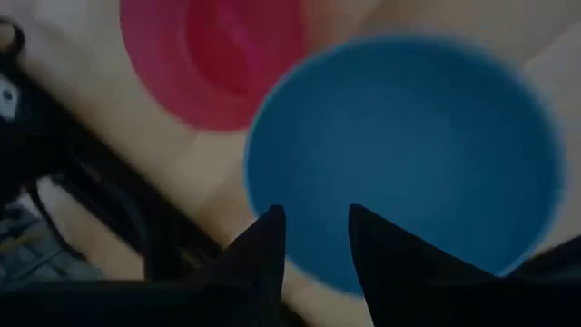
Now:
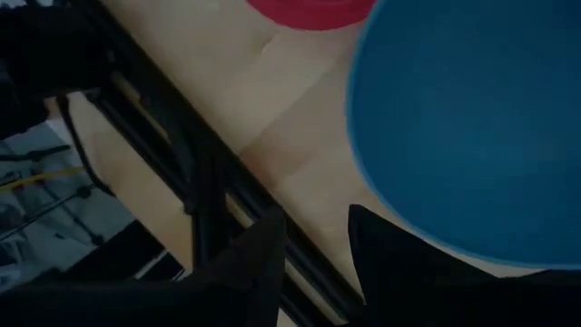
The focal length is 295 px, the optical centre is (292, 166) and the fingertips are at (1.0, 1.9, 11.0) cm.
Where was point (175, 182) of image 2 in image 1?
[138, 244]
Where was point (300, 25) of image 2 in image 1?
[211, 126]
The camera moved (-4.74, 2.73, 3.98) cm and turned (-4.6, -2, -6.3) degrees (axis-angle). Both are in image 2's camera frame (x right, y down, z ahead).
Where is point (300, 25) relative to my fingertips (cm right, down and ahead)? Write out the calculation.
In image 1: (211, 126)
Lens distortion: small
Corrected for the turn = (211, 126) rotated by (4.6, 2, 6.3) degrees = (227, 94)
Disparity in x = 227 - 300 = -73 px
Pixels from centre = 227 - 292 = -65 px
Depth = (focal length × move right - pixels from centre × move ahead) / disparity = (295 × (-4.74) - (-65) × 3.98) / (-73) = (-1398.3 - (-258.7)) / (-73) = -1139.6 / (-73) = 15.6 cm
Right of the camera = (x - centre x) × depth / focal length = (300 - 292) × 15.6 / 295 = 0.4 cm
Down from the camera = (y - centre y) × depth / focal length = (25 - 166) × 15.6 / 295 = -7.5 cm
Offset = (right, down, depth) - fingertips = (0.4, -7.5, 15.6) - (1.0, 1.9, 11.0) = (-0.6, -9.4, 4.6) cm
Would closing now pinch that exact spot? no
